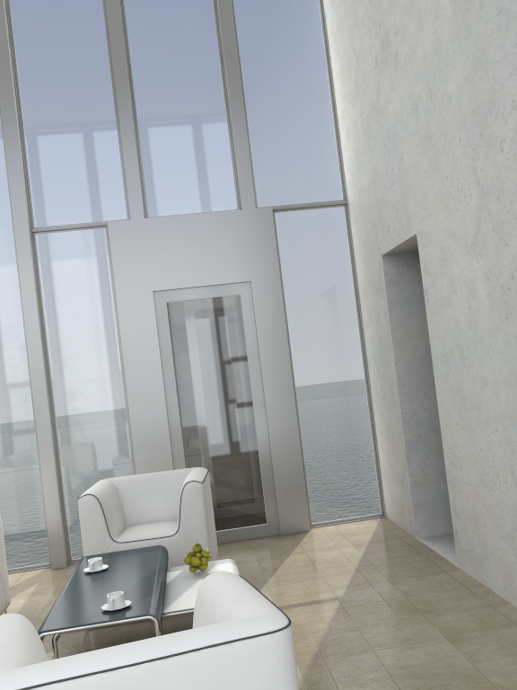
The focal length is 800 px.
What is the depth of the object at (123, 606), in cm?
354.6
